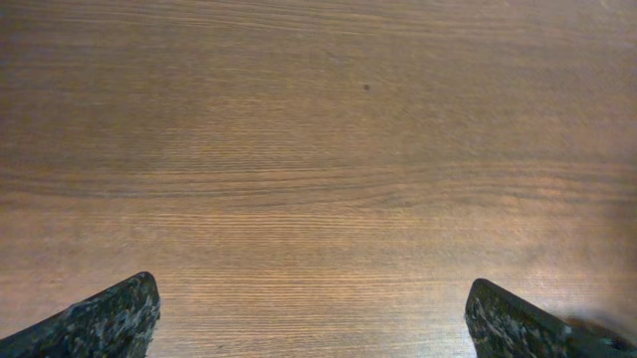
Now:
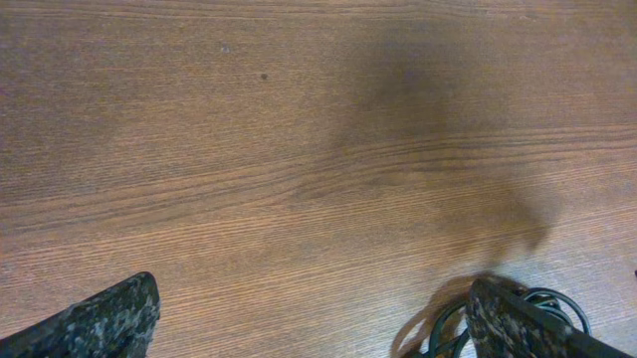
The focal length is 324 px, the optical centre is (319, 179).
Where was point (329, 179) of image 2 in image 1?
[418, 191]
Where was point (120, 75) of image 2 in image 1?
[244, 75]
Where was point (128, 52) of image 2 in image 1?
[253, 56]
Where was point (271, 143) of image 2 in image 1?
[366, 149]
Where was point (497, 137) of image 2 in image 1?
[607, 172]
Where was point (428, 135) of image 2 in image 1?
[526, 161]
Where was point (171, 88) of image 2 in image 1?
[284, 90]
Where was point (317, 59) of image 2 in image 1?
[418, 75]
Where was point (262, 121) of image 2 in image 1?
[360, 128]
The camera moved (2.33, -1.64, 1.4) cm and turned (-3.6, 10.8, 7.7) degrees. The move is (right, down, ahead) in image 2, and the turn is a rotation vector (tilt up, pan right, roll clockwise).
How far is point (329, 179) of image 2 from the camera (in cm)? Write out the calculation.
In image 1: (418, 191)
Lens distortion: small
With the camera's turn undone = (418, 191) rotated by (3.6, -10.8, -7.7) degrees = (354, 162)
Disparity in x = 354 − 329 = 25 px
Pixels from centre = 354 − 319 = 35 px
Depth = (focal length × move right − pixels from centre × move ahead) / disparity = (324 × 2.33 − 35 × 1.4) / 25 = (754.92 − 49) / 25 = 705.92 / 25 = 28.2 cm
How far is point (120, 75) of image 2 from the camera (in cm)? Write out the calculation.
In image 1: (244, 75)
Lens distortion: small
With the camera's turn undone = (244, 75) rotated by (3.6, -10.8, -7.7) degrees = (157, 60)
Disparity in x = 157 − 120 = 37 px
Pixels from centre = 157 − 319 = -162 px
Depth = (focal length × move right − pixels from centre × move ahead) / disparity = (324 × 2.33 − (-162) × 1.4) / 37 = (754.92 − (-226.8)) / 37 = 981.72 / 37 = 26.5 cm
